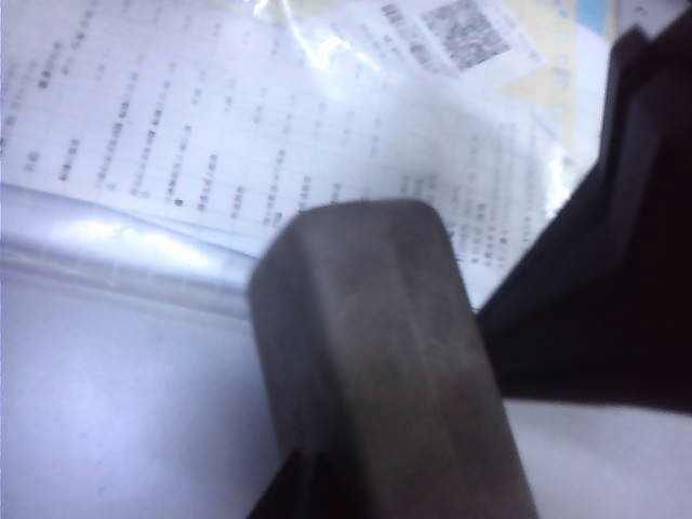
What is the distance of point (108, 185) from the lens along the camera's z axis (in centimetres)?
15.3

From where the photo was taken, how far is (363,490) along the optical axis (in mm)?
77

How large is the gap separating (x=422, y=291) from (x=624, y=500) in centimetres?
13.7

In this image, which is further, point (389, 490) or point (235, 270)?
point (235, 270)

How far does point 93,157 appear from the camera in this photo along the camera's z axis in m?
0.154

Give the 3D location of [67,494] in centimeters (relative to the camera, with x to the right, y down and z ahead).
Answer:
(-7.8, 6.4, 13.4)

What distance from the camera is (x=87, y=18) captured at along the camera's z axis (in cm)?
16.4

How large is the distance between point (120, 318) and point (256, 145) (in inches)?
2.76

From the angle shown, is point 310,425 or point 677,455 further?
point 677,455

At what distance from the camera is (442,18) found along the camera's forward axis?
0.649 feet

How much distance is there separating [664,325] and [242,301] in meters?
0.114

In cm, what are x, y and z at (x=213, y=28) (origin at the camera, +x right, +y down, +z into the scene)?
(-5.0, -8.2, 17.3)

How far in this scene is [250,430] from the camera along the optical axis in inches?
5.83

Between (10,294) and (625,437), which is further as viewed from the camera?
(625,437)

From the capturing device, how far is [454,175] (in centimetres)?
18.0

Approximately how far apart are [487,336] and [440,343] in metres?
0.029

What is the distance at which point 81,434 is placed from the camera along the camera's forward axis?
138mm
